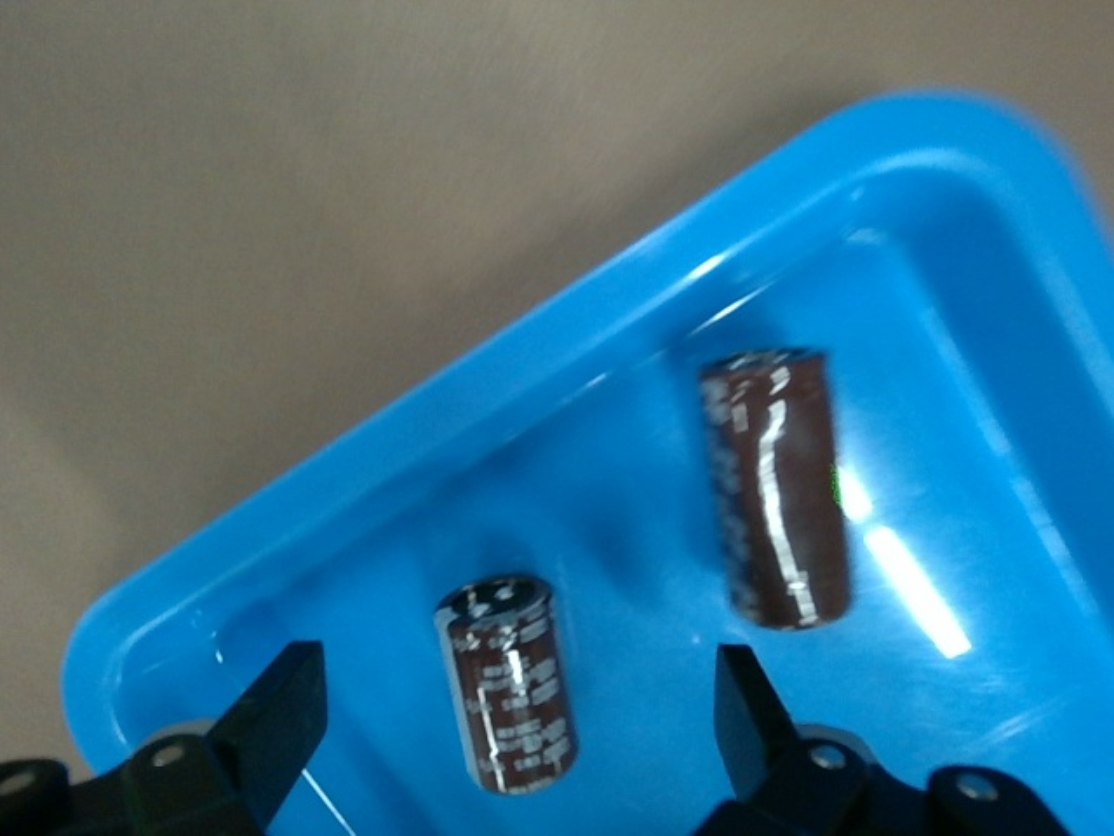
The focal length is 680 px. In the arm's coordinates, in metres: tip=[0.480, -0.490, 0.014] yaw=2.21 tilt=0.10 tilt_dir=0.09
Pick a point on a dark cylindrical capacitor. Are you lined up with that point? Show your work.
Dark cylindrical capacitor: at (496, 626)
Spot straight below the gripper: (520, 680)
Offset right in the image ≈ -0.004 m
Offset up in the image ≈ 0.018 m
Image right, in the arm's axes = (cos(yaw), sin(yaw)) = (cos(2.21), sin(2.21)) = (-0.597, 0.803)
Image up, in the arm's axes = (-sin(yaw), cos(yaw)) = (-0.803, -0.597)
Move = offset right · image right + offset up · image up = -0.004 · (-0.597, 0.803) + 0.018 · (-0.803, -0.597) = (-0.012, -0.014) m
New position = tip + move = (0.480, -0.490) + (-0.012, -0.014) = (0.468, -0.504) m
Distance to move = √((-0.012)² + (-0.014)²) = 0.018 m
Lined up (within 0.02 m)? 0.018 < 0.02, so yes
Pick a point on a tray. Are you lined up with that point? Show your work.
Tray: at (918, 239)
Spot straight below the gripper: (520, 680)
Offset right in the image ≈ 0.094 m
Offset up in the image ≈ 0.103 m
Image right, in the arm's axes = (cos(yaw), sin(yaw)) = (cos(2.21), sin(2.21)) = (-0.597, 0.803)
Image up, in the arm's axes = (-sin(yaw), cos(yaw)) = (-0.803, -0.597)
Move = offset right · image right + offset up · image up = 0.094 · (-0.597, 0.803) + 0.103 · (-0.803, -0.597) = (-0.139, 0.014) m
New position = tip + move = (0.480, -0.490) + (-0.139, 0.014) = (0.341, -0.476) m
Distance to move = √((-0.139)² + 0.014²) = 0.140 m
Lined up (within 0.02 m)? 0.140 ≥ 0.02, so no
